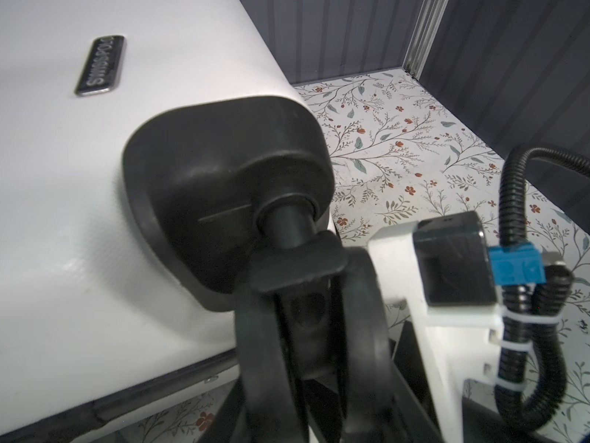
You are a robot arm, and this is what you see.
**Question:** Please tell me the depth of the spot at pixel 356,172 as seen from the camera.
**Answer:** 40.1 cm

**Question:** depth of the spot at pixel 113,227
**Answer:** 8.6 cm

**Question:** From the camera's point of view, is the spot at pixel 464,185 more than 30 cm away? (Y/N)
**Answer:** Y

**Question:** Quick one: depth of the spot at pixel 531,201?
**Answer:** 36.7 cm

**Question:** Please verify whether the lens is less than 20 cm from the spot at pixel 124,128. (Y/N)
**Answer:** Y

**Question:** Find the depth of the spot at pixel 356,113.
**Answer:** 48.8 cm

